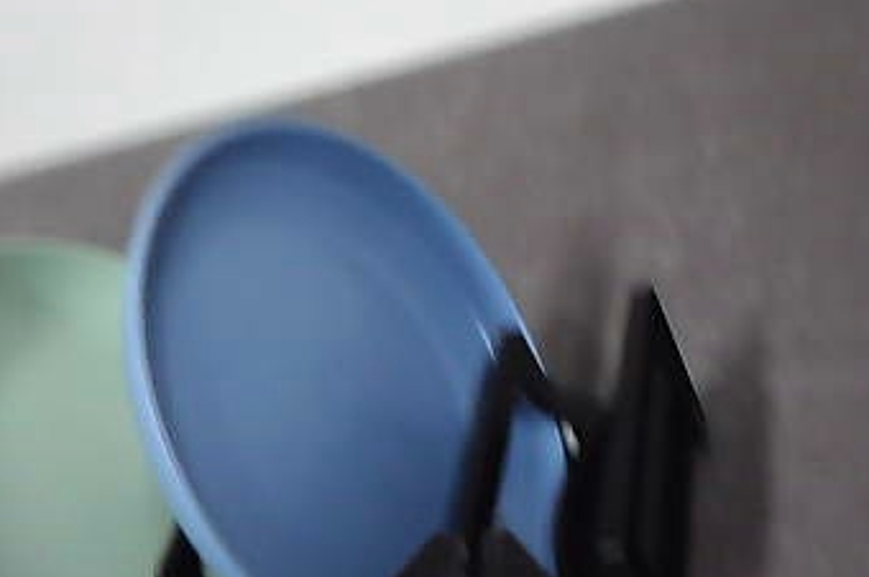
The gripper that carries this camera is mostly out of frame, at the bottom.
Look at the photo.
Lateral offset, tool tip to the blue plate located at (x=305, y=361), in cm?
5.5 left

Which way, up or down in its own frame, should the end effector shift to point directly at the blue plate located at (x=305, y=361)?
down

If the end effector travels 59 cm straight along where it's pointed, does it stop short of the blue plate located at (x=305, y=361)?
No

